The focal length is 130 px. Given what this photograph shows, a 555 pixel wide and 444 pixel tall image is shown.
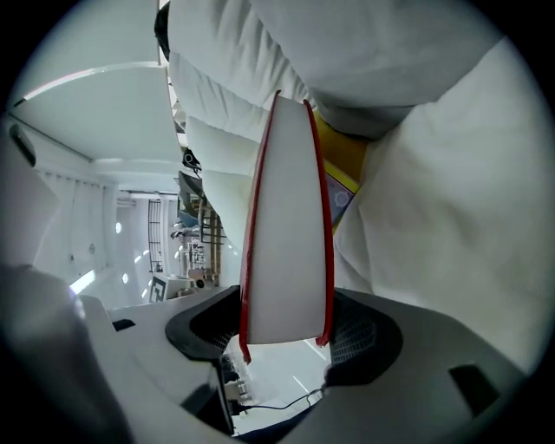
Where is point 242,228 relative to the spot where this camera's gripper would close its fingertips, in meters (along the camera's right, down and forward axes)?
(-0.142, -0.029, 0.422)

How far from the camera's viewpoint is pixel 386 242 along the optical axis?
0.338 feet

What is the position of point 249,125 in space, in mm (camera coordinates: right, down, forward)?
(-80, -266, 306)

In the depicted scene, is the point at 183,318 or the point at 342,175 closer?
the point at 183,318

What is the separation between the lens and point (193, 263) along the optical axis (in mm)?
3024

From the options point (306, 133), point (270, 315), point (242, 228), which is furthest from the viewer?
point (242, 228)

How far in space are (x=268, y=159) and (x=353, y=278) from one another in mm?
165

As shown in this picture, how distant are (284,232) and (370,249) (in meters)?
0.109

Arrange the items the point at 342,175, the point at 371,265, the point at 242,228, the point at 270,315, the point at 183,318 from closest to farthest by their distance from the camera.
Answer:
the point at 183,318, the point at 270,315, the point at 371,265, the point at 342,175, the point at 242,228

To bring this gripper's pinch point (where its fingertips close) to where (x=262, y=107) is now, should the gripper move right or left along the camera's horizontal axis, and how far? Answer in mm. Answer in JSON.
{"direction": "left", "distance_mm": 30}

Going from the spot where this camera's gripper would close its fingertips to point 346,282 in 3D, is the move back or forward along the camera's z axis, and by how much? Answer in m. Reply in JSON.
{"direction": "forward", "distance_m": 0.052}

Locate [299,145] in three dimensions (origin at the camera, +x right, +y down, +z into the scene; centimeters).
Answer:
(1.5, -5.6, 8.6)

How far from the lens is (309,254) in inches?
2.93

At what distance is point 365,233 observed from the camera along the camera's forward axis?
132mm

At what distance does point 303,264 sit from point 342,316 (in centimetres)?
3.9

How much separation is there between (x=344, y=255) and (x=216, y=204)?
21.18 inches

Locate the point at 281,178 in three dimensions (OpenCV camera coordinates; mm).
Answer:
(2, -28, 81)

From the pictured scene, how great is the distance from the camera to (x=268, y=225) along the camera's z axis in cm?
7.5

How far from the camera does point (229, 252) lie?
5.966 ft

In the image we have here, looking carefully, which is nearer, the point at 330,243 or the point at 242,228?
the point at 330,243

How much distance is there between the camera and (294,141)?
8.6 centimetres

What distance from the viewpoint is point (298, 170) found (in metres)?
0.083

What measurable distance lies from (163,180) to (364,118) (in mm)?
2985

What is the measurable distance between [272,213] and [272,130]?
6.6cm

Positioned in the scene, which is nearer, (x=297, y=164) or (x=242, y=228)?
(x=297, y=164)

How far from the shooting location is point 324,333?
0.214 feet

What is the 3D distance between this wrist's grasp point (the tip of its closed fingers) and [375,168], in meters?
0.168
